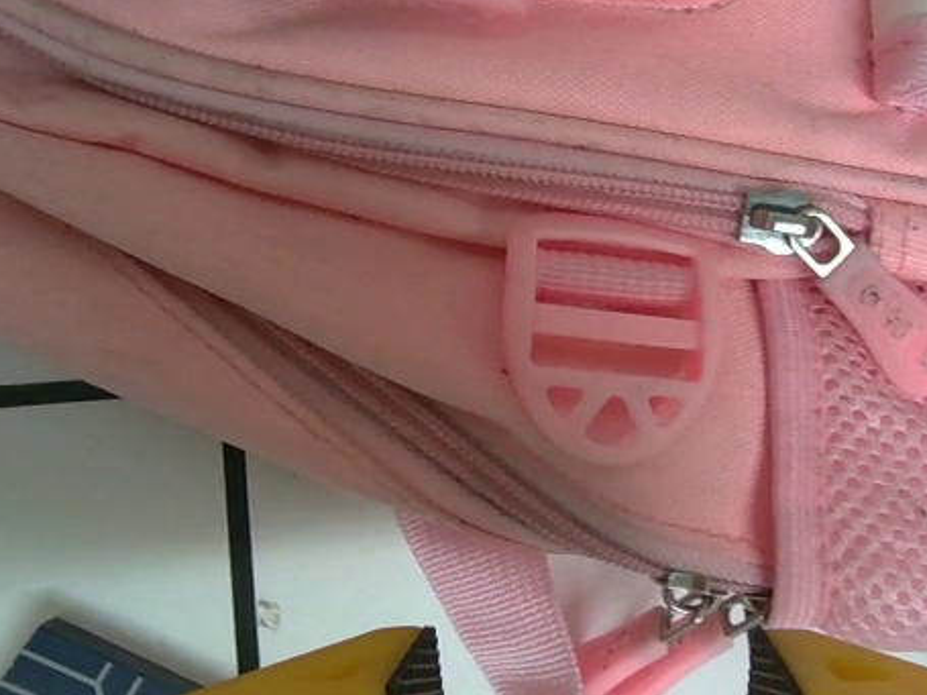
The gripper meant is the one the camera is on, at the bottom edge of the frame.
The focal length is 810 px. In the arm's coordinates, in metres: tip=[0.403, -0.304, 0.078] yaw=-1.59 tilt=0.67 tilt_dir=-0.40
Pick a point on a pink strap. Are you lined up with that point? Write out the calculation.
Pink strap: at (516, 636)
Going straight down, the gripper lands at: (510, 607)
Offset right in the picture: about 0.001 m
Offset up in the picture: about -0.006 m
Picture right, in the arm's axes = (cos(yaw), sin(yaw)) = (cos(-1.59), sin(-1.59)) = (-0.019, -1.000)
Picture up, in the arm's axes = (-sin(yaw), cos(yaw)) = (1.000, -0.019)
Move = offset right * picture right + offset up * picture up = 0.001 * (-0.019, -1.000) + (-0.006) * (1.000, -0.019) = (-0.006, -0.001) m
Goal = tip + move = (0.403, -0.304) + (-0.006, -0.001) = (0.397, -0.305) m
Length of the move = sqrt((-0.006)^2 + (-0.001)^2) = 0.006 m
Lined up (within 0.02 m)? 0.006 < 0.02, so yes
